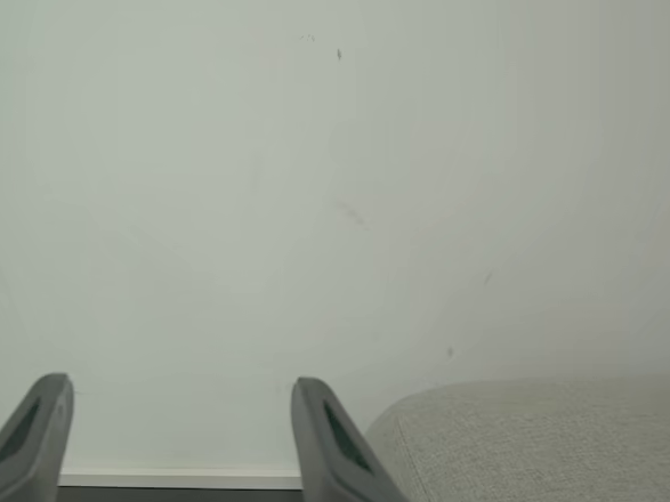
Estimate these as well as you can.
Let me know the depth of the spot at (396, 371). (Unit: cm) approx. 73.4 cm
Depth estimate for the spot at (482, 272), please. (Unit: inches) approx. 28.0 in
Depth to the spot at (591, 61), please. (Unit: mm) approx. 664 mm
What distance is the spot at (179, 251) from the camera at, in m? approx. 0.656 m
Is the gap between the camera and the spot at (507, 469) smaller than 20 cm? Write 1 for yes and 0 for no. 0
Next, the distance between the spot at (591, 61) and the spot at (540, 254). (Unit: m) approx. 0.200 m
